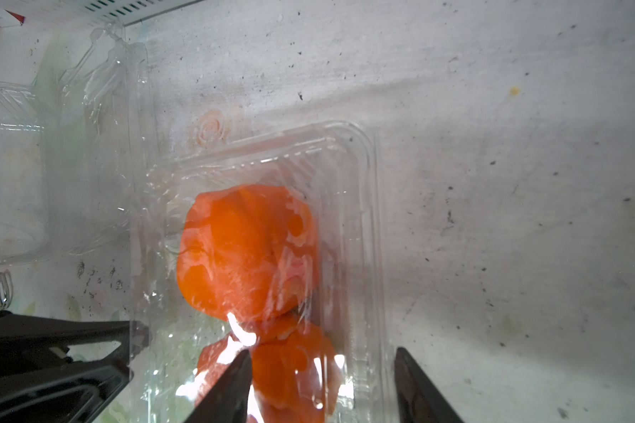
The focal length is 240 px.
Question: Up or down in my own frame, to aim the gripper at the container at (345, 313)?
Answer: down

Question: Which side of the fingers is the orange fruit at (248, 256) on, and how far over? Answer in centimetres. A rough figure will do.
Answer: left 3 centimetres

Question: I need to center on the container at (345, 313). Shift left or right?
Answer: right

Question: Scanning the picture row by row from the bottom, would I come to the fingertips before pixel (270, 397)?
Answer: no

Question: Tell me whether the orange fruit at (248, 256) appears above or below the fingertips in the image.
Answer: above

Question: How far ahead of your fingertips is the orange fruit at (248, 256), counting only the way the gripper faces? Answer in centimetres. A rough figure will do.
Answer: 3 centimetres

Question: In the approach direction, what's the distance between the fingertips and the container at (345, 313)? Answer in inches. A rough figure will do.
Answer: 2 inches

